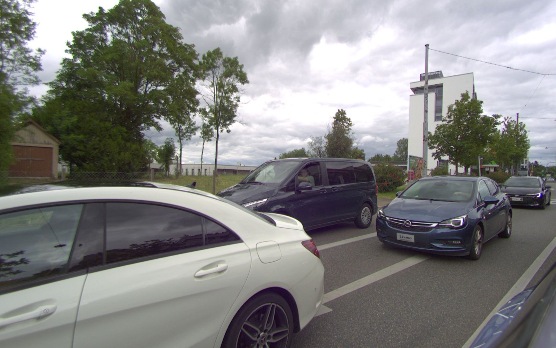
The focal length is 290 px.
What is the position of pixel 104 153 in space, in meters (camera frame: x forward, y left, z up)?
(21.13, 12.49, 1.20)

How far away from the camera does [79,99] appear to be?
70.1ft

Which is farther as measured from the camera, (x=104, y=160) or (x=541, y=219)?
(x=104, y=160)

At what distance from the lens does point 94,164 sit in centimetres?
2124

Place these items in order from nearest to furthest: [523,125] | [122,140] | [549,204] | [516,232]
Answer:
1. [516,232]
2. [549,204]
3. [122,140]
4. [523,125]

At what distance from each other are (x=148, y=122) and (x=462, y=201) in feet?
78.4

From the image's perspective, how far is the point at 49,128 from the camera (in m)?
19.4

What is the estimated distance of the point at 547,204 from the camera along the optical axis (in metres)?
12.6

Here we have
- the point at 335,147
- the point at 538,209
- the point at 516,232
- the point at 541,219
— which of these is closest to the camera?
the point at 516,232

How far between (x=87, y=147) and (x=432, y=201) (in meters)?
22.2

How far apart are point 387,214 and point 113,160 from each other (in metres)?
21.2

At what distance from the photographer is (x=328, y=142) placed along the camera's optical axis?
61122 mm

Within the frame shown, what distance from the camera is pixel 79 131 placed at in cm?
2038

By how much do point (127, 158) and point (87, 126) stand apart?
3.36 metres

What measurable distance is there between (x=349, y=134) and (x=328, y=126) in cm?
721

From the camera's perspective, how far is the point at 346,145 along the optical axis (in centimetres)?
5920

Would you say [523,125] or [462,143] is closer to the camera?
[462,143]

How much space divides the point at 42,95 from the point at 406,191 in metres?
22.2

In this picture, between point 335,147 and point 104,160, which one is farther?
point 335,147

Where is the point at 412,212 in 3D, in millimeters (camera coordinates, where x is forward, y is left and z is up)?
(5324, -2554, -743)

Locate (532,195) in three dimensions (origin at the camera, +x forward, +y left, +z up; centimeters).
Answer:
(1262, -1133, -105)

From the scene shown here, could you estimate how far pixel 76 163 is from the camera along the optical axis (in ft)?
70.0

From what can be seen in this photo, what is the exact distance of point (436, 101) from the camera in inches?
2789
